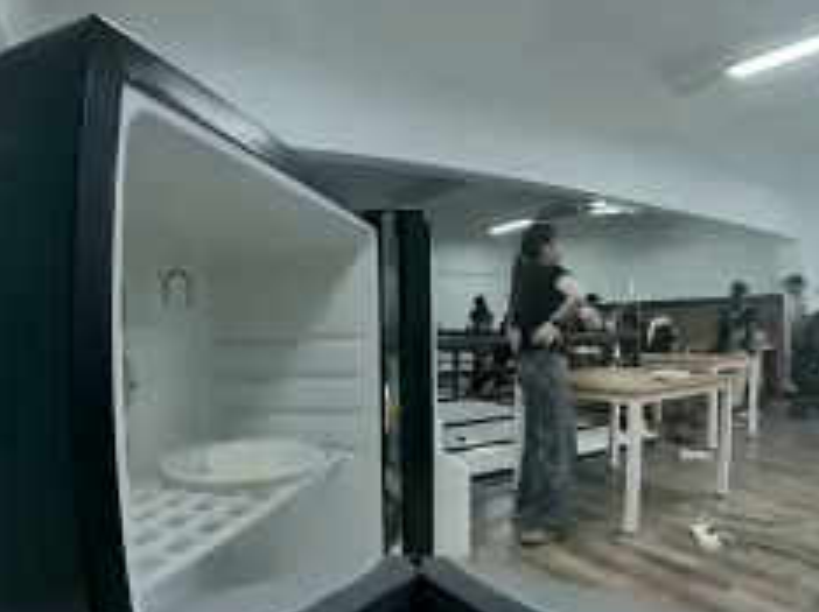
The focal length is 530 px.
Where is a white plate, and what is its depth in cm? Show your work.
Pixel: (264, 459)
Opposite edges: (162, 465), (320, 465)
Size in pixels = 320 - 162 = 158 px
True size ≈ 14.4 cm
Depth = focal length · true size / size in pixels = 530 · 14.4 / 158 = 48.3 cm
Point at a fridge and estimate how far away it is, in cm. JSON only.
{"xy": [110, 372], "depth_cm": 19.2}
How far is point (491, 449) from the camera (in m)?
3.72
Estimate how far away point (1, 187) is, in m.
0.18
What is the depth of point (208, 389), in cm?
58.6
